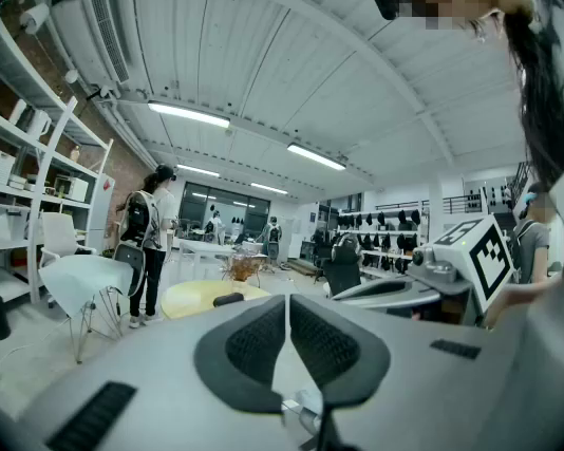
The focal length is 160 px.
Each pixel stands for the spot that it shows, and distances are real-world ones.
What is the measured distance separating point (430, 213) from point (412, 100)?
2.152m

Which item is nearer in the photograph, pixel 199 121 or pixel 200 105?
pixel 200 105

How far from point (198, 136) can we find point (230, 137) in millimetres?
791

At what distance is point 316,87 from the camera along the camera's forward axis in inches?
60.19

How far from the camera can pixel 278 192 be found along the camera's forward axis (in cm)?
545.5

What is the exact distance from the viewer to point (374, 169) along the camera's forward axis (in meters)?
3.236

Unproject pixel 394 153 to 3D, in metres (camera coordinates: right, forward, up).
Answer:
(2.119, 2.448, 1.340)

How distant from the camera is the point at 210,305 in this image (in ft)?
2.196

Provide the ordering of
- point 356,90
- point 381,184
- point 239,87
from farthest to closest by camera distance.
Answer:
1. point 381,184
2. point 239,87
3. point 356,90

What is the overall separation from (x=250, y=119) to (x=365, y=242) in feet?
10.491

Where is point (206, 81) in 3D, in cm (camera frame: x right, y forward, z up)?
(-103.8, 157.1, 193.2)

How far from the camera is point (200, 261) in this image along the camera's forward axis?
2.030 m

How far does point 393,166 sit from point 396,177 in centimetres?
41.9

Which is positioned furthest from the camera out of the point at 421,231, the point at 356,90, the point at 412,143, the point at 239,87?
the point at 421,231

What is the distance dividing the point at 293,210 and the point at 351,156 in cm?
314.0

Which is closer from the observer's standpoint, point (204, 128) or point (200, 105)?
point (200, 105)

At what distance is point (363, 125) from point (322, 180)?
7.937 ft

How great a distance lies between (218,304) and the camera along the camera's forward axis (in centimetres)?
64.0

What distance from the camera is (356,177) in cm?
376.7

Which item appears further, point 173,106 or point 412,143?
point 412,143

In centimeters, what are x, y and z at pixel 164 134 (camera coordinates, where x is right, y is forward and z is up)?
(-273.4, 286.8, 206.7)

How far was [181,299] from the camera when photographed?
651mm

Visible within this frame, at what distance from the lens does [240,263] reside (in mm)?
836
